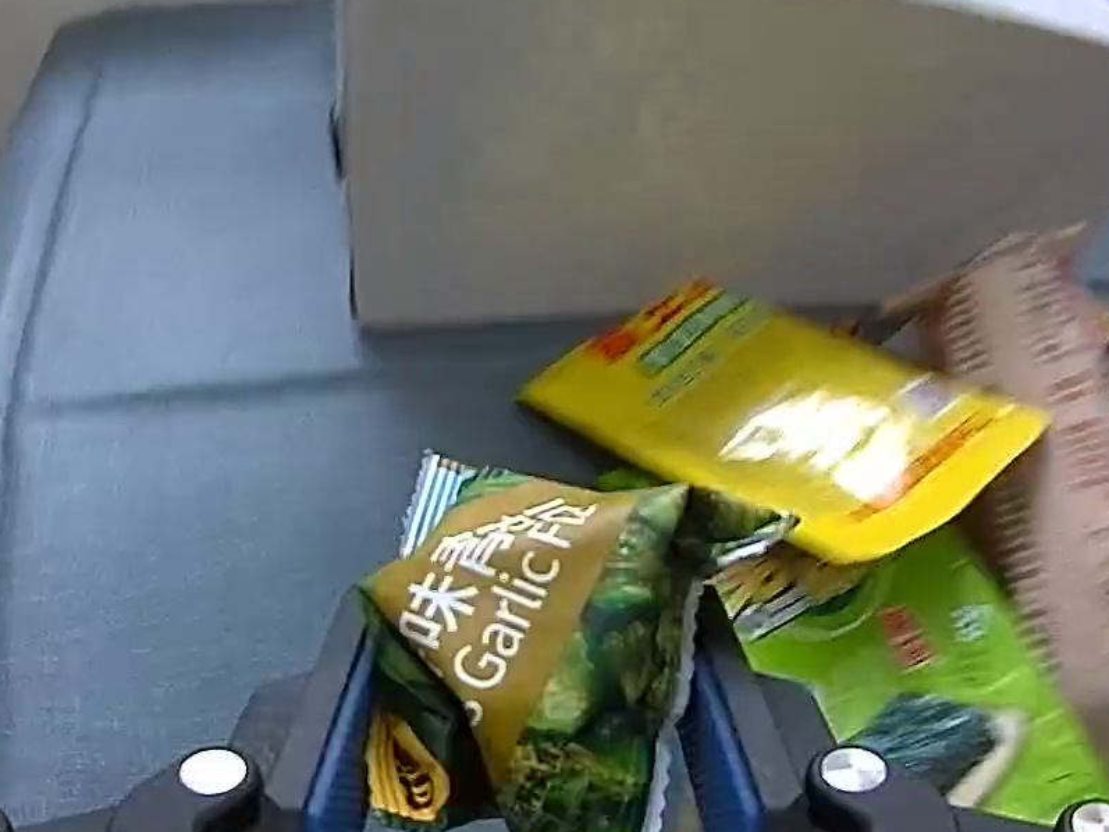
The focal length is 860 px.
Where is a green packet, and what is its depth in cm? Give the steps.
Position in the image: (530, 614)
Opposite edges: (367, 614), (674, 729)
Apparent span = sqrt((674 - 367)**2 + (729 - 614)**2) = 328 px
Real span ~ 4.0 cm
Distance = focal length * real span / apparent span = 860 * 4.0 / 328 = 10.5 cm
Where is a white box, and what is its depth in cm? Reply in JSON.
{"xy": [646, 49], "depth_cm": 20.2}
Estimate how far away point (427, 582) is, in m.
0.102
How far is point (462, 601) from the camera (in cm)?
9.9
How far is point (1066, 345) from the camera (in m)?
0.198
